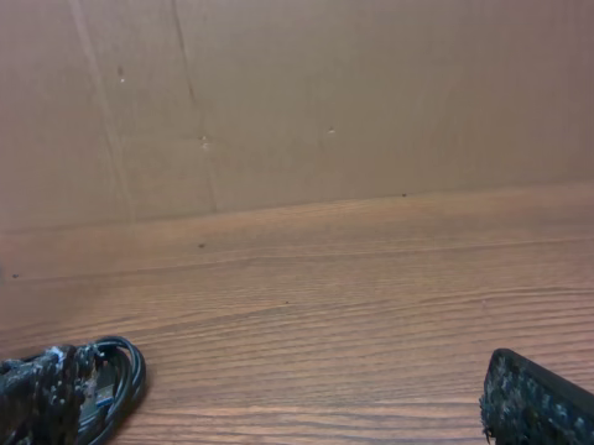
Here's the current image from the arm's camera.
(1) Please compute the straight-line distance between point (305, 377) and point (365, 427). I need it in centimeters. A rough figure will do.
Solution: approx 6 cm
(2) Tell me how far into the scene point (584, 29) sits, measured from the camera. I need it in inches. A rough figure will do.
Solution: Roughly 20 in.
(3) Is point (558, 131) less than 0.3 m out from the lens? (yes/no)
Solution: No.
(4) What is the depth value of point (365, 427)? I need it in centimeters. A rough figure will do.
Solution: 28 cm from the camera.
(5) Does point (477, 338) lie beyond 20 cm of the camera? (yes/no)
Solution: Yes.
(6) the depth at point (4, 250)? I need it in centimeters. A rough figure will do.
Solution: Roughly 62 cm from the viewpoint.
